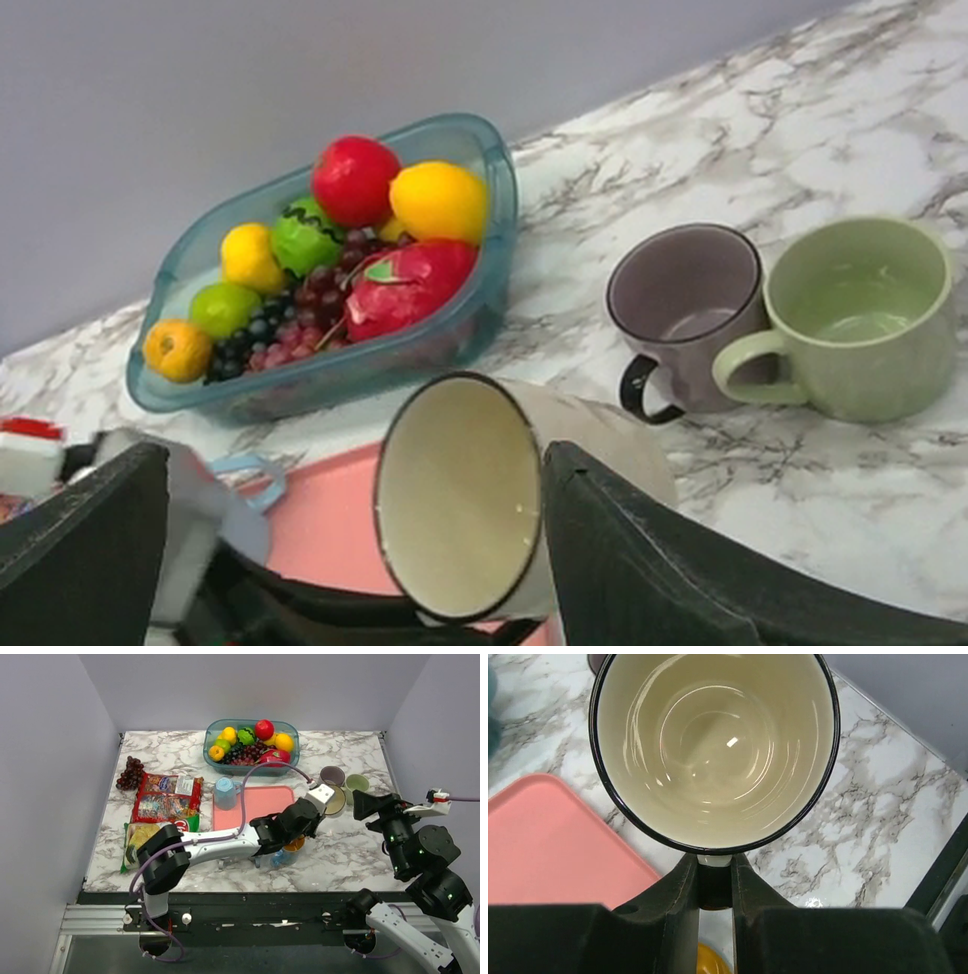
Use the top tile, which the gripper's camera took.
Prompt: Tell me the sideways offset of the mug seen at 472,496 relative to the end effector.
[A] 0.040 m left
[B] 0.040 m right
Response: B

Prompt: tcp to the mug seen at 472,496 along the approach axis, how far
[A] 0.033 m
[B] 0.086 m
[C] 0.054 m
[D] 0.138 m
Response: B

